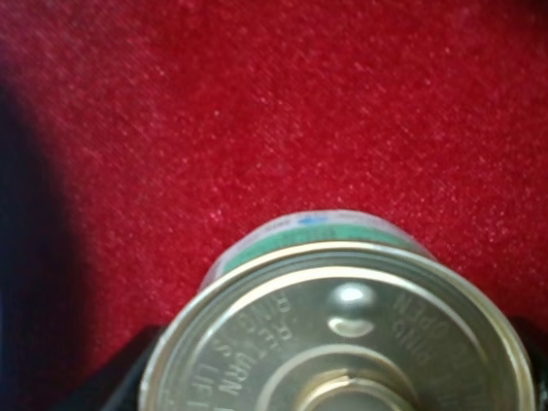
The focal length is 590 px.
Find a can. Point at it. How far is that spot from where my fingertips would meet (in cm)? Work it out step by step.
Where the fingertips would meet: pixel (324, 361), depth ≈ 12.0 cm
Can: pixel (325, 333), depth ≈ 9.6 cm
Ahead = object depth − fingertip depth = 9.6 − 12.0 = -2.4 cm
Right of the fingertips ≈ 0.0 cm
Down from the fingertips ≈ -1.0 cm
Total distance = √(ahead² + right² + down²) = √((-2.4)² + 0.0² + (-1.0)²) = 2.6 cm
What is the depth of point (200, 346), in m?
0.096
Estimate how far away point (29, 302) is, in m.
0.130
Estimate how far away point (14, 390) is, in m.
0.134
